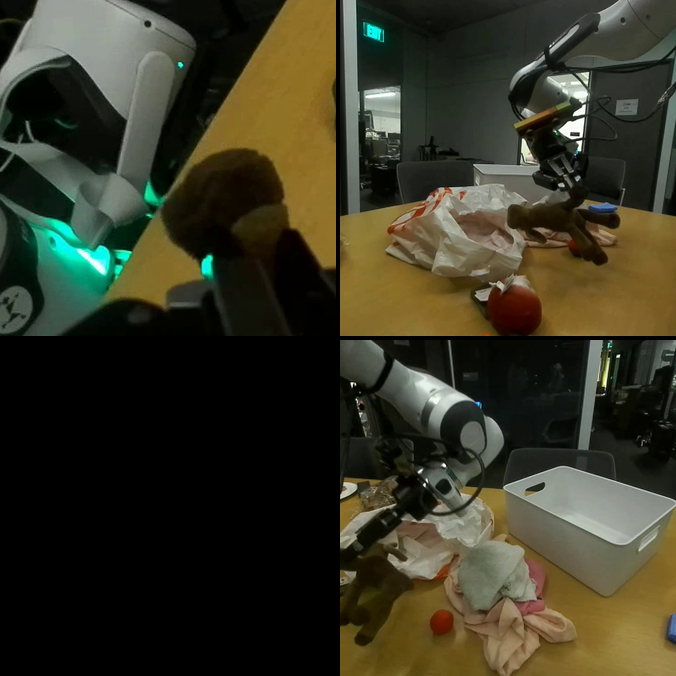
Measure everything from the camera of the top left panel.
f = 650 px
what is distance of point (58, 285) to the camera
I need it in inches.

I'd say 19.5in.

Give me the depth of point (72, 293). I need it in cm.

Roughly 50.6cm from the viewpoint.

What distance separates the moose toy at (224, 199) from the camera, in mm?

152mm, roughly.

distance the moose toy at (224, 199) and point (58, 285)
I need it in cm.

Straight line: 36.6cm.

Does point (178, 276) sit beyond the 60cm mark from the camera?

No

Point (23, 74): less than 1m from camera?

Yes

